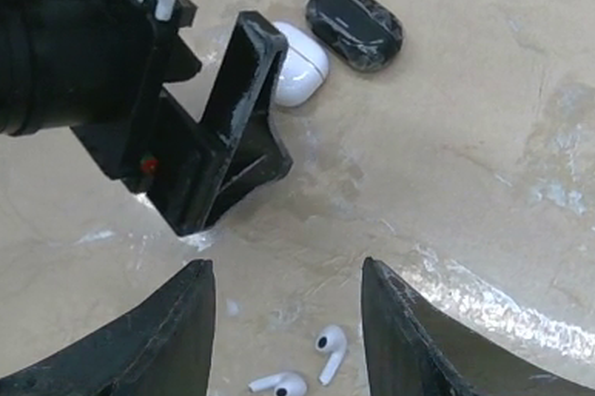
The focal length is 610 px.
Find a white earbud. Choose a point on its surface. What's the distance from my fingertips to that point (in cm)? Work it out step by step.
Where the fingertips would meet: pixel (285, 273), depth ≈ 14.9 cm
White earbud: pixel (332, 341), depth ≈ 31.7 cm
Forward = object depth - fingertip depth = 31.7 - 14.9 = 16.8 cm
Right of the fingertips ≈ 2.3 cm
Down from the fingertips ≈ 5.6 cm
Total distance = sqrt(forward^2 + right^2 + down^2) = sqrt(16.8^2 + 2.3^2 + 5.6^2) = 17.9 cm
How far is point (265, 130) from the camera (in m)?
0.274
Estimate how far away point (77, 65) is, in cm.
22.1
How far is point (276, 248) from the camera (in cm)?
35.1
